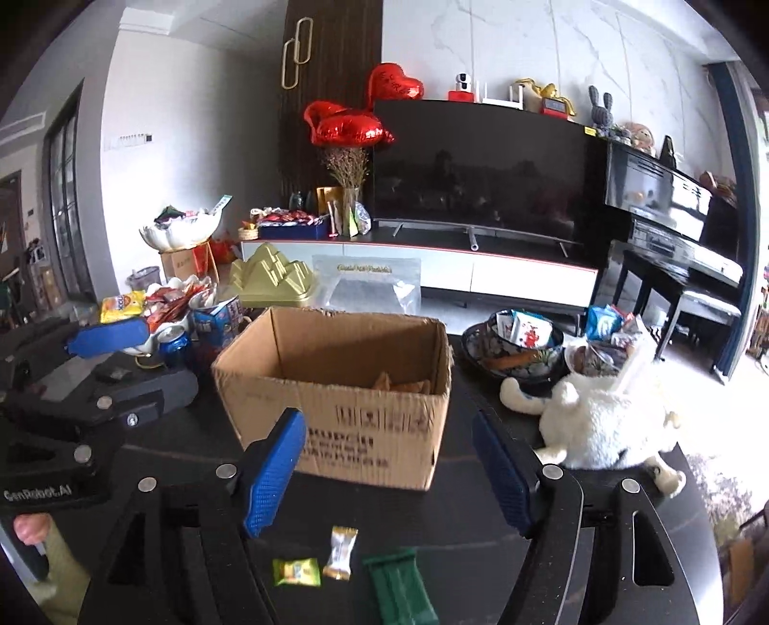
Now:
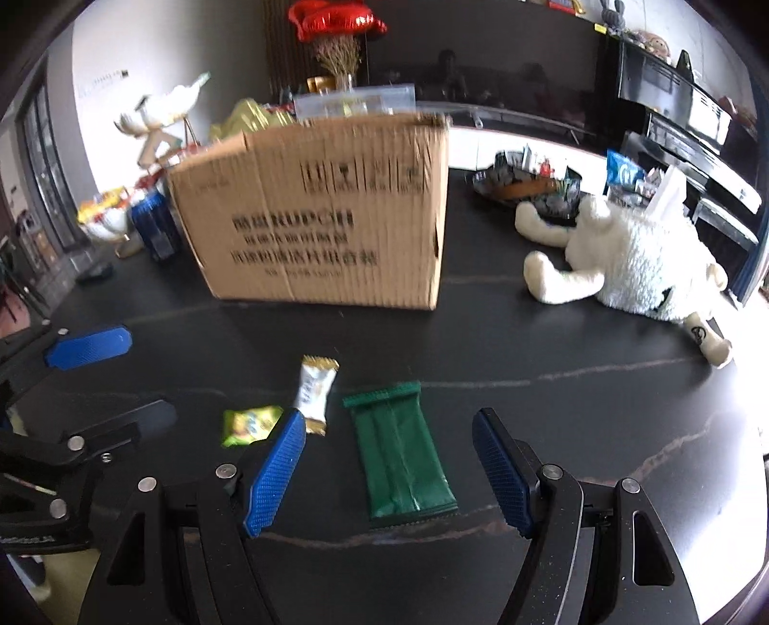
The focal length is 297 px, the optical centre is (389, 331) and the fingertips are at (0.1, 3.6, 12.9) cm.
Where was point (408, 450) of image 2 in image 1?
[408, 592]
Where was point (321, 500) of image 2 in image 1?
[349, 620]
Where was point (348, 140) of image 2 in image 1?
[374, 398]
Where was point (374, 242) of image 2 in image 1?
[387, 455]
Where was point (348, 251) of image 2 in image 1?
[367, 458]
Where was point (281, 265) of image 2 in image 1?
[312, 456]
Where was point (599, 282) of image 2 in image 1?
[562, 456]
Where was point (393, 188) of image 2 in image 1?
[405, 429]
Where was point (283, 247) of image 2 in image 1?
[316, 447]
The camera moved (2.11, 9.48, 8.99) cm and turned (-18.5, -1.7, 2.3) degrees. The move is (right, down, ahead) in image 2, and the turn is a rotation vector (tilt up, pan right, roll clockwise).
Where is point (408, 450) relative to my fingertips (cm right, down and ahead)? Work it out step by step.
Match in image 1: (408, 592)
Lens distortion: too large to triangulate
Estimated depth ≈ 17.1 cm
Right of the camera ≈ 1.2 cm
Down from the camera ≈ 7.3 cm
Offset = (right, down, depth) − fingertips = (1.2, 7.3, 17.1) − (0.1, 3.6, 12.9) = (1.1, 3.7, 4.2) cm
If I closed now, would that point be between the fingertips? no
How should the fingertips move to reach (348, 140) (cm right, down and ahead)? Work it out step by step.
Match in image 1: (374, 398)
Lens distortion: too large to triangulate
Estimated depth ≈ 15.4 cm
Right of the camera ≈ -2.5 cm
Down from the camera ≈ -11.7 cm
Offset = (right, down, depth) − fingertips = (-2.5, -11.7, 15.4) − (0.1, 3.6, 12.9) = (-2.6, -15.3, 2.5) cm
If I closed now, would that point be between the fingertips? no
